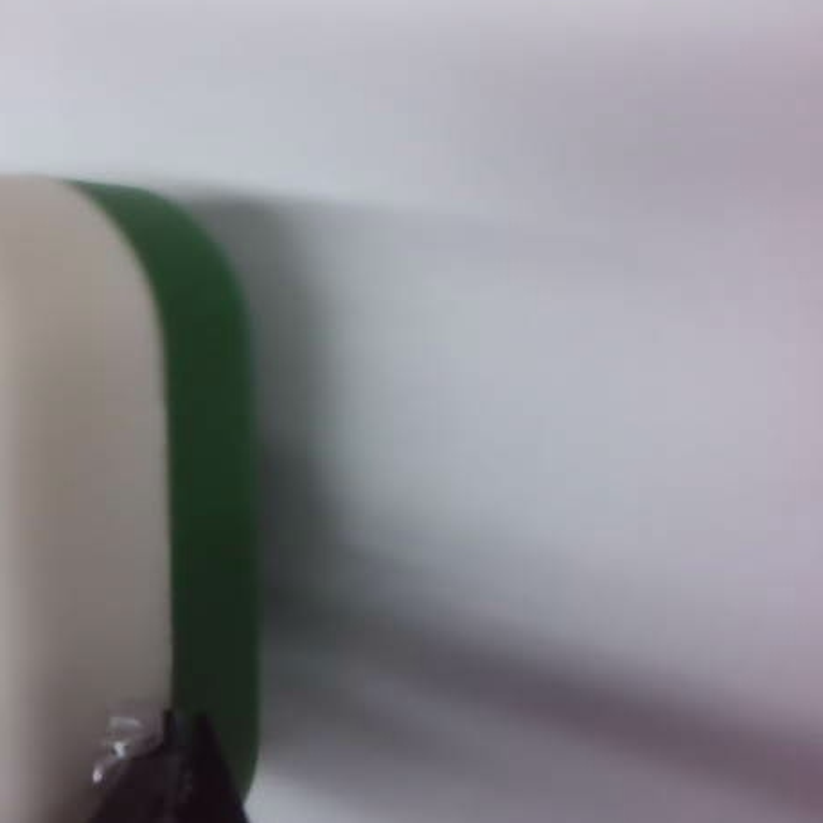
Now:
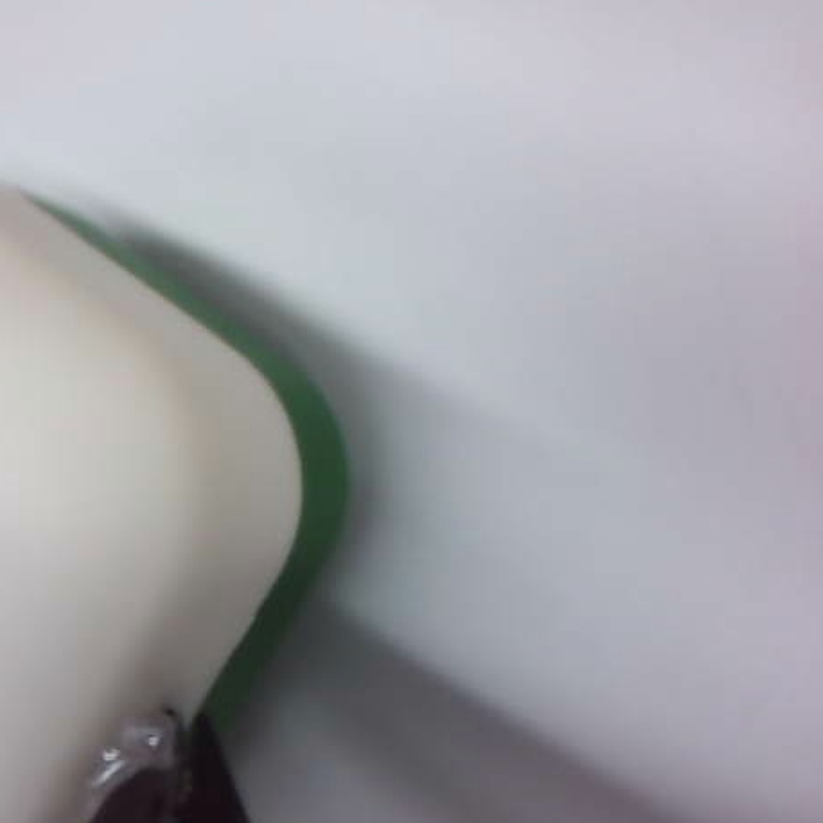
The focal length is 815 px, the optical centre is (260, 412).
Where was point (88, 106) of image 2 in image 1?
out of view
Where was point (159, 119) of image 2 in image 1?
out of view
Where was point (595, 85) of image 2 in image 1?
out of view
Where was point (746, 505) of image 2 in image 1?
out of view
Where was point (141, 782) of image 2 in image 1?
on the gripper
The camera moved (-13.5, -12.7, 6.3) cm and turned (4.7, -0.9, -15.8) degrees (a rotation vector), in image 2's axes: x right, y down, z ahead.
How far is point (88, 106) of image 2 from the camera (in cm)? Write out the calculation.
Same point in image 1: out of view, so can't triangulate
Estimated depth ≈ 15.7 cm
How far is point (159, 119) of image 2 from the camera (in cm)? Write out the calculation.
Same point in image 1: out of view, so can't triangulate
Estimated depth ≈ 15.0 cm
